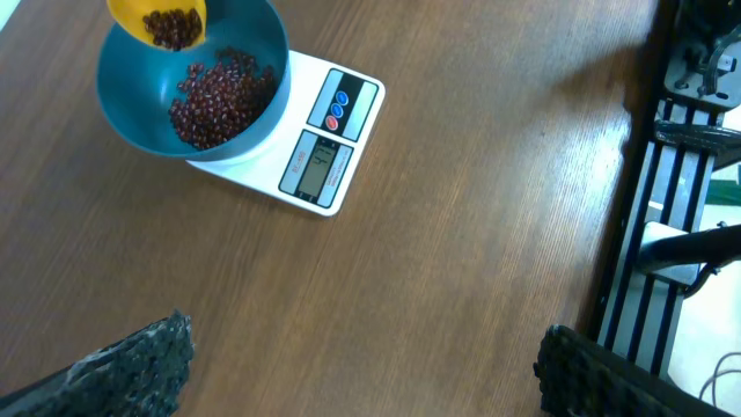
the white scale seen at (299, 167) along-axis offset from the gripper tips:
28.4 cm
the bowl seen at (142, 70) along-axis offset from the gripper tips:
30.7 cm
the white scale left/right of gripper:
Left
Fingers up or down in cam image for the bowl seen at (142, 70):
Up
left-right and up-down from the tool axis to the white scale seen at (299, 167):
7.2 cm to the left and 5.5 cm down
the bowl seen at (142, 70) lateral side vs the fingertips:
Left
